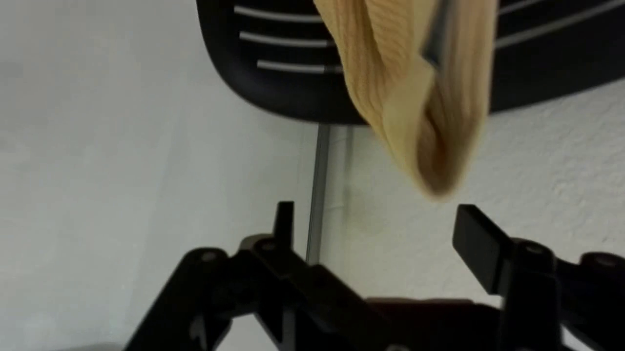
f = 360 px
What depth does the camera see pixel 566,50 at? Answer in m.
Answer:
0.280 metres
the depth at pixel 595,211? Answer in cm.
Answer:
31.8 centimetres
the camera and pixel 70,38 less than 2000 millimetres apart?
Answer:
yep
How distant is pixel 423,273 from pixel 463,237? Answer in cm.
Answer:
27.1 centimetres
